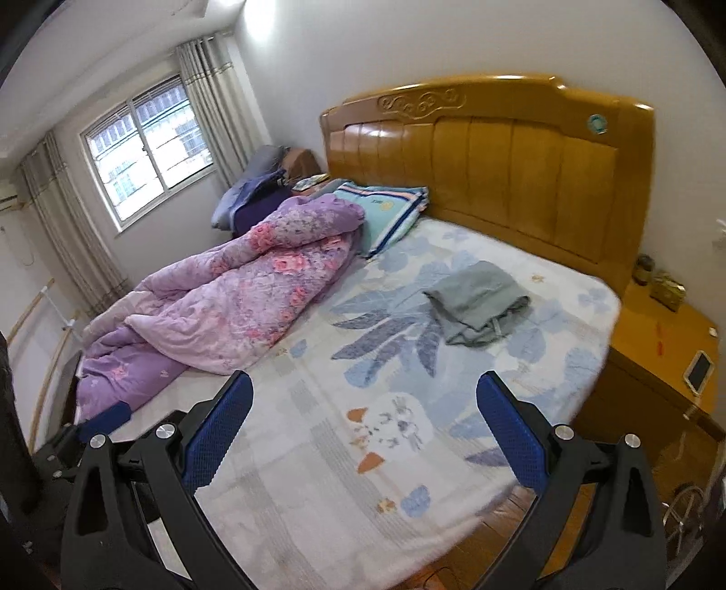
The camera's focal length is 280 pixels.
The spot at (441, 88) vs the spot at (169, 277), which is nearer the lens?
the spot at (441, 88)
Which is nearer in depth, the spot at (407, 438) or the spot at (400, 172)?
the spot at (407, 438)
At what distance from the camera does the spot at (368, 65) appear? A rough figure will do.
103 cm
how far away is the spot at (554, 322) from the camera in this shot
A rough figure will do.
60 cm
